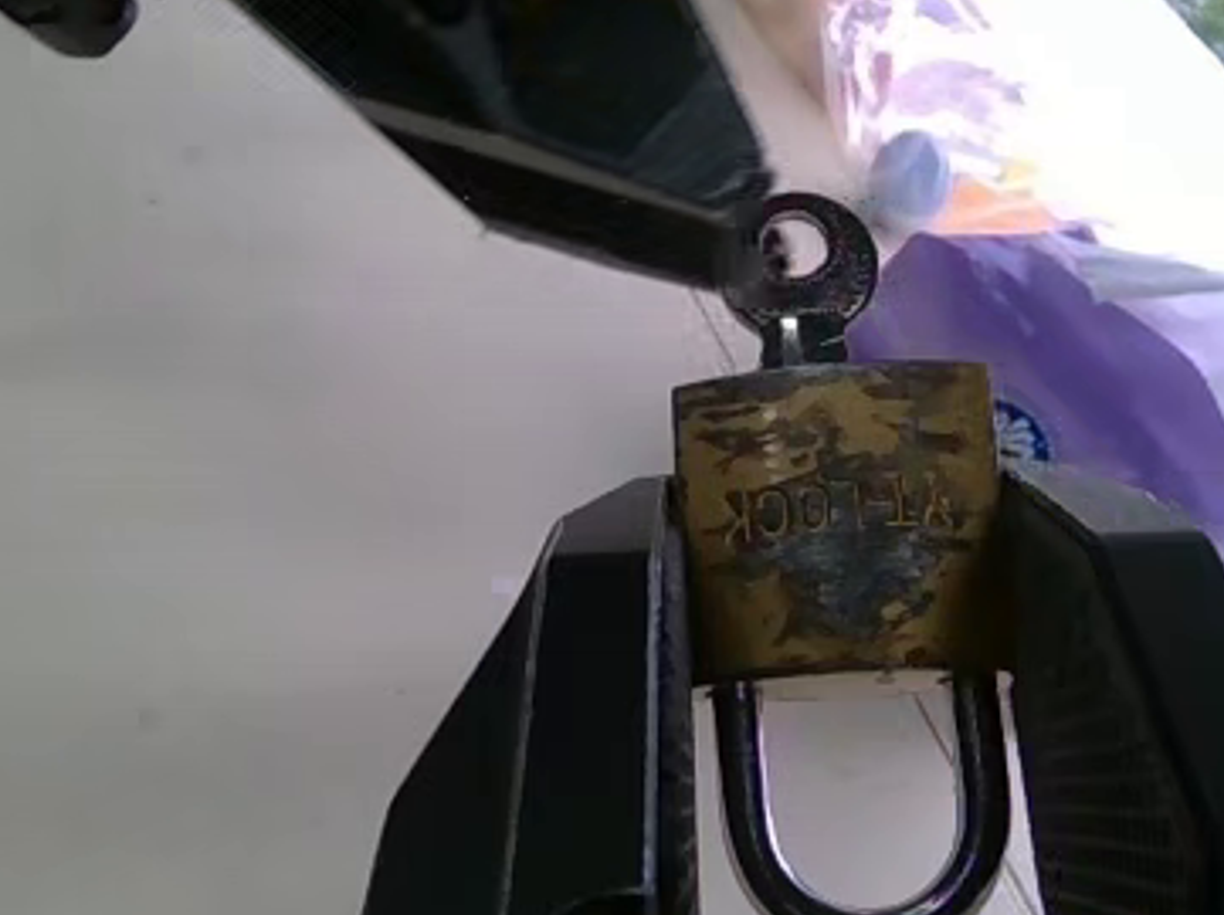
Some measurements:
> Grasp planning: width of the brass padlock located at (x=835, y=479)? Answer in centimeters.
2.2
